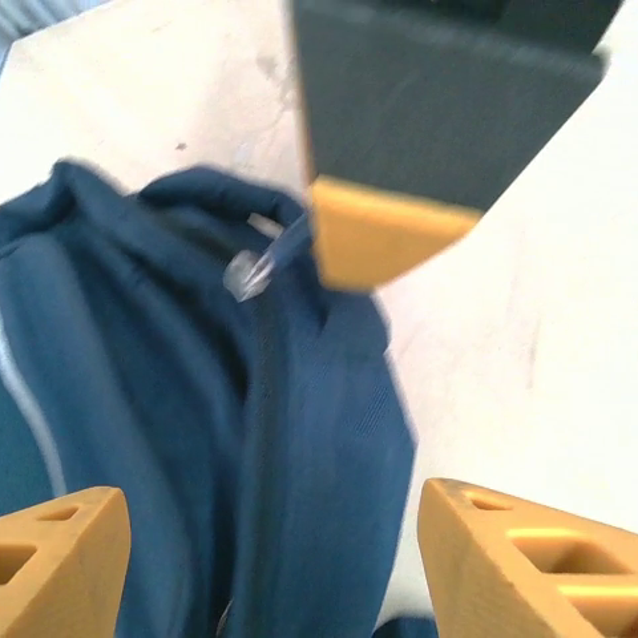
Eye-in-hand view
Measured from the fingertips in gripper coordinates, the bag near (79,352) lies 8.3cm left, 4.3cm down and 12.7cm forward.
